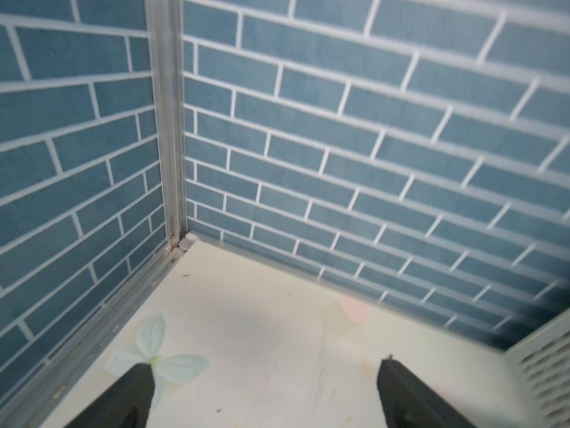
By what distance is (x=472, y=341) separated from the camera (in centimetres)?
43.6

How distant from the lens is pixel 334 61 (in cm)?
31.9

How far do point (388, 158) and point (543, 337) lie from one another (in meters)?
0.342

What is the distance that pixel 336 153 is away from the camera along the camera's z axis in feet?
1.213

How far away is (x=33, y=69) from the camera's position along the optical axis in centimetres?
19.9

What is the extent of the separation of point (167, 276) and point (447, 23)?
18.88 inches

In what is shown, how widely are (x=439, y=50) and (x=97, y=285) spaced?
20.77 inches

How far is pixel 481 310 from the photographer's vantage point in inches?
17.10

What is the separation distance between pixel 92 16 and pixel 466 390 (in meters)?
0.639

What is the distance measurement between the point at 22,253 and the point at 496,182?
0.563m

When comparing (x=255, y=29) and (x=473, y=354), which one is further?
(x=473, y=354)

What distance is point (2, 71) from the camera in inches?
7.06

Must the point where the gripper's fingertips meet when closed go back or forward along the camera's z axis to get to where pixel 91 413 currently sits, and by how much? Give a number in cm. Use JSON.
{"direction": "back", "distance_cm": 3.3}

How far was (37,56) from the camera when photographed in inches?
7.88

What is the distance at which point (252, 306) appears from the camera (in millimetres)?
374

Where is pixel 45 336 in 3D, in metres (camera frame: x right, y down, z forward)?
(-0.302, 0.144, 0.268)

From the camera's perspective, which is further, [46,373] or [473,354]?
[473,354]

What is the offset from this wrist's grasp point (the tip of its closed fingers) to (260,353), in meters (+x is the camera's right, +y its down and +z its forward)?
(-0.027, 0.124, 0.227)

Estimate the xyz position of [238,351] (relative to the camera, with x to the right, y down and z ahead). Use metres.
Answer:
(-0.065, 0.175, 0.313)

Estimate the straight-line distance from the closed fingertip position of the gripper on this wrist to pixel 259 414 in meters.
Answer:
0.237

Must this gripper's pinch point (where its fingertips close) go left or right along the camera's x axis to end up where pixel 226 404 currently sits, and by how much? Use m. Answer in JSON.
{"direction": "left", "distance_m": 0.061}

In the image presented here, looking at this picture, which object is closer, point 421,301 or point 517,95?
point 517,95

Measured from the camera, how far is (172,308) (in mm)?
338

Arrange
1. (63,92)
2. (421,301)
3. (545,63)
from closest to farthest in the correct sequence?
(63,92) < (545,63) < (421,301)

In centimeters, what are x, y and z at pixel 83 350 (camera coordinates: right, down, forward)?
(-26.3, 16.6, 28.0)

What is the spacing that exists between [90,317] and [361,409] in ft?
1.320

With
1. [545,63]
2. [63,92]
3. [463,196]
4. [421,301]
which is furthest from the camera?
[421,301]
